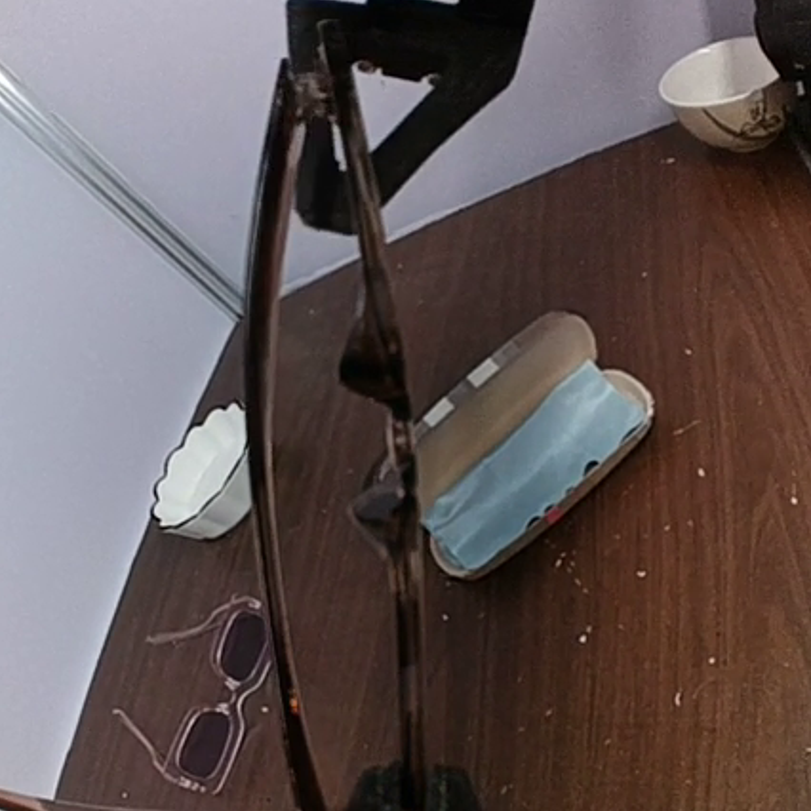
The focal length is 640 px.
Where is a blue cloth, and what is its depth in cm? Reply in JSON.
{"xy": [585, 417], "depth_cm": 36.5}
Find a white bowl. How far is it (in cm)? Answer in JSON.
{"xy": [716, 84], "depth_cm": 44.0}
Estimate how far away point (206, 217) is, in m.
0.791
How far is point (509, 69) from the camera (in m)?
0.148
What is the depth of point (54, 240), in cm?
68.2
